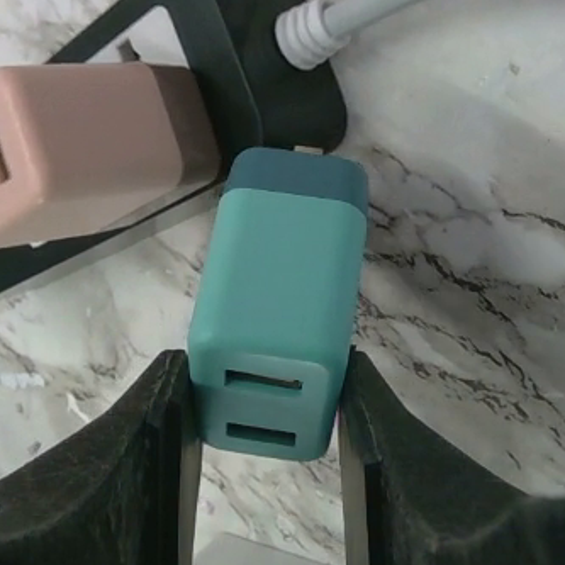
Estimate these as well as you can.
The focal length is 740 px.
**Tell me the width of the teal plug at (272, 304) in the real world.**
~1 in

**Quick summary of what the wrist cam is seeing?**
A gripper holds a teal two-port USB charger beside a black power strip with a pink charger on it, all over a marbled surface.

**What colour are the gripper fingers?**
Black

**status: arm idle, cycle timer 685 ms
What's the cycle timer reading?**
685 ms

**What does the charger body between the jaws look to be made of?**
It looks like smooth moulded plastic.

